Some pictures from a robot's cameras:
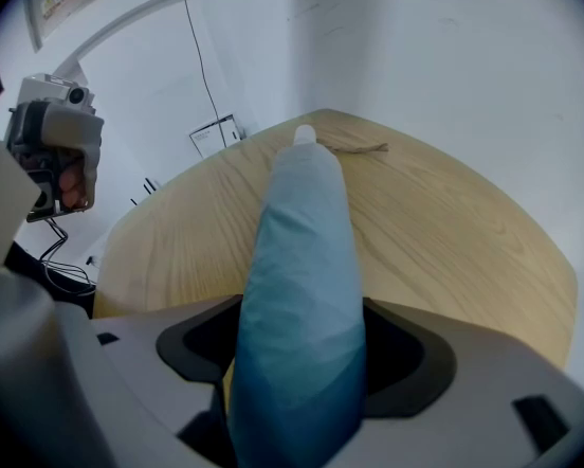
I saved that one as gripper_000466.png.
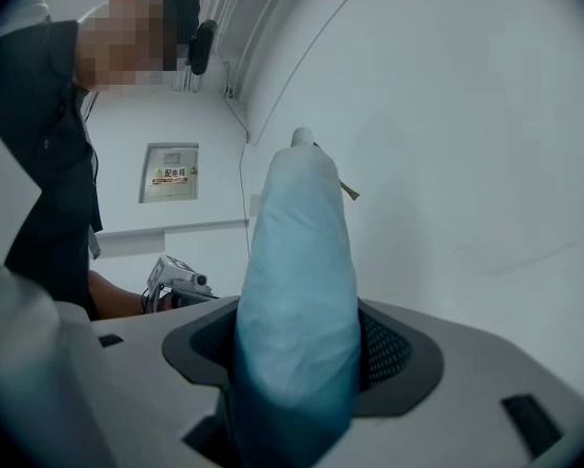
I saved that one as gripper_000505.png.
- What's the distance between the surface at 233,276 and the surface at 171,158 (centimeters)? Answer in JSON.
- {"value_cm": 110.1}
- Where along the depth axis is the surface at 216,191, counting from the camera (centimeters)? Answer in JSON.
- {"value_cm": 118.5}
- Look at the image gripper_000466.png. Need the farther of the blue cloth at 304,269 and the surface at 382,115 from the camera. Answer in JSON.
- {"value": "surface at 382,115"}
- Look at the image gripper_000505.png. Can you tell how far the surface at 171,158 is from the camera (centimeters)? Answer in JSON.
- {"value_cm": 109.1}
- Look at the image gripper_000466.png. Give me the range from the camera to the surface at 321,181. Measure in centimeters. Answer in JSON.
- {"value_cm": 9.3}
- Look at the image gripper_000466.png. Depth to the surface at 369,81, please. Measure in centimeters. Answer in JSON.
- {"value_cm": 19.2}
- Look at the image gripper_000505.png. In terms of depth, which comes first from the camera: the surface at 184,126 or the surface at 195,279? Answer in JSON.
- {"value": "surface at 195,279"}
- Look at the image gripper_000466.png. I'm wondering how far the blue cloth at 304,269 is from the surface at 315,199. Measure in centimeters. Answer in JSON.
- {"value_cm": 4.0}
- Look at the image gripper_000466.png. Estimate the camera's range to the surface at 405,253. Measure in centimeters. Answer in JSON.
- {"value_cm": 11.4}
